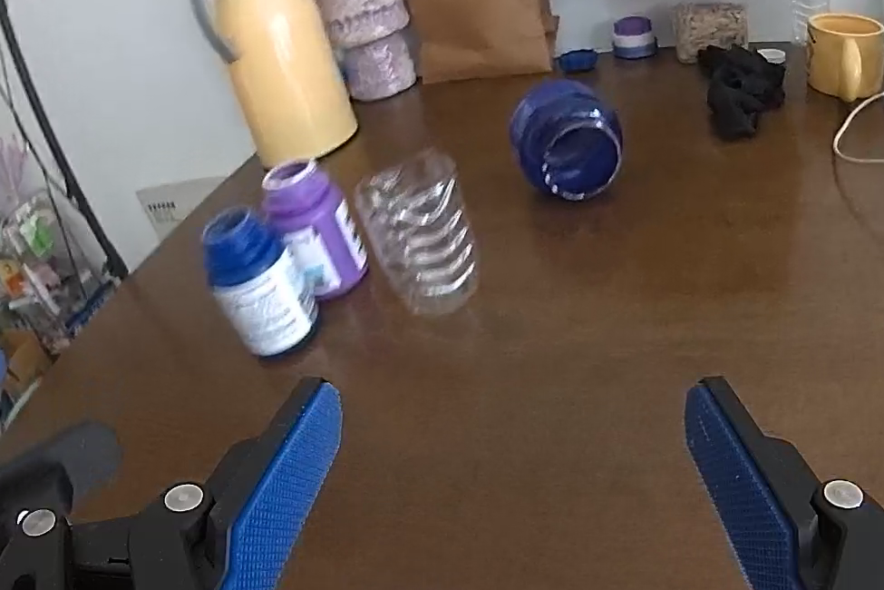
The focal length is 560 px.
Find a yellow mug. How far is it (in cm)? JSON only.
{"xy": [847, 44], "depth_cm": 48.2}
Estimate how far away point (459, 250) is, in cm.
35.8
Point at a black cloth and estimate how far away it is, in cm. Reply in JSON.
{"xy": [746, 85], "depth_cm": 51.7}
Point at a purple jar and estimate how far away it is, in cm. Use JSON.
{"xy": [307, 212], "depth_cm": 37.8}
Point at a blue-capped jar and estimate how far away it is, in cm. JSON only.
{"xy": [565, 131], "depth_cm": 41.5}
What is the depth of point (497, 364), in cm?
32.9
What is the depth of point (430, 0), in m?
0.758
